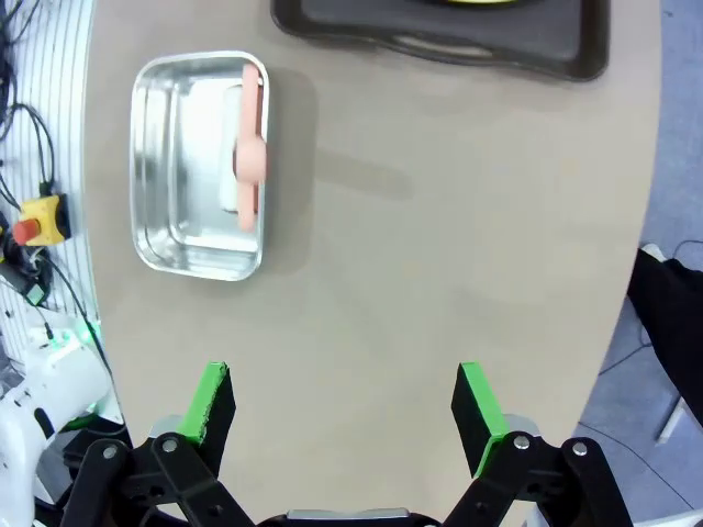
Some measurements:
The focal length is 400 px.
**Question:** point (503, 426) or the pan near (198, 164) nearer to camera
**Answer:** point (503, 426)

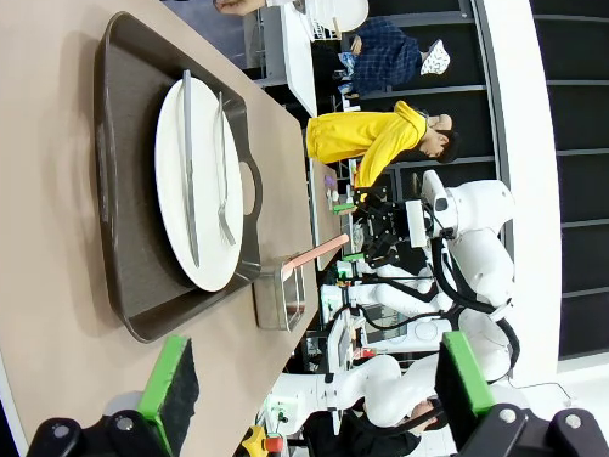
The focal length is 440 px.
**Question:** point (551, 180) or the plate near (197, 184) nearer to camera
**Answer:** the plate near (197, 184)

